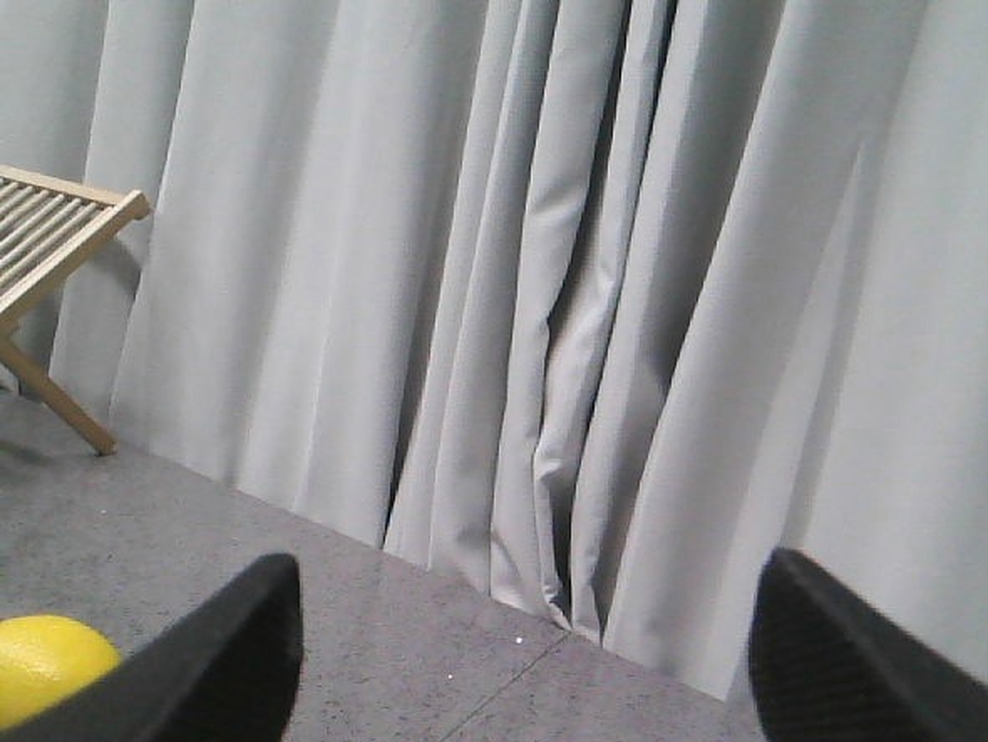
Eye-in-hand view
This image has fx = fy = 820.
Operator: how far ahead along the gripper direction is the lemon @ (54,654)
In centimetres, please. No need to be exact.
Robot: 23
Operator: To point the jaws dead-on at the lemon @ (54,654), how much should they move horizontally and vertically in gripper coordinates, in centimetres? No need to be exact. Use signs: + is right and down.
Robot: (-23, 19)
